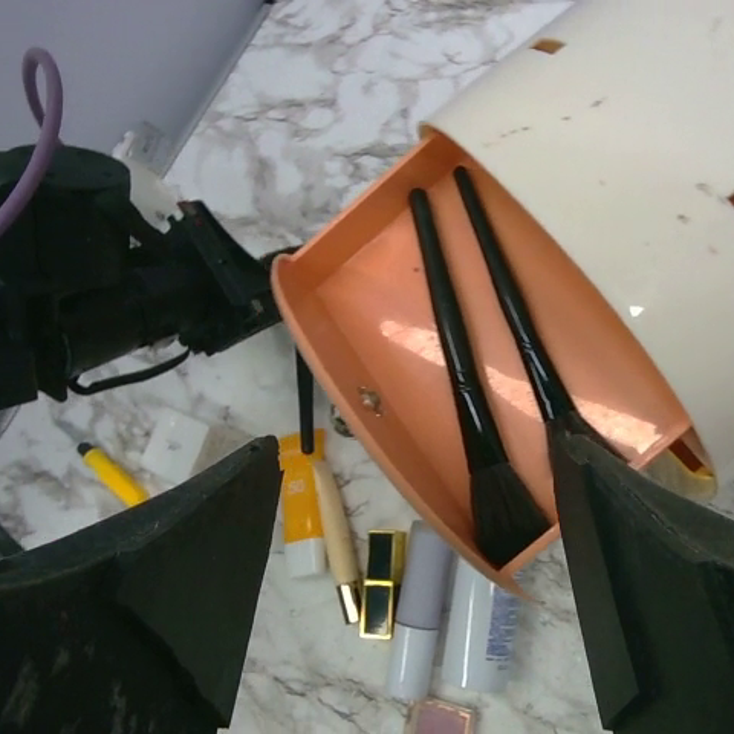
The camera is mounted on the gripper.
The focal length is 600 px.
Q1. State the distance between the gripper fingertips and the cream cylindrical case located at x=717, y=153.
A1. Estimated at 14.8 centimeters.

Q2. Figure out whether the black fan brush located at x=509, y=520 lies left or right of the hand.
A2. The answer is right.

Q3. what's the forward distance to the black fan brush located at x=509, y=520 from the fingertips along the gripper's axis
A3. 3.0 centimeters or so.

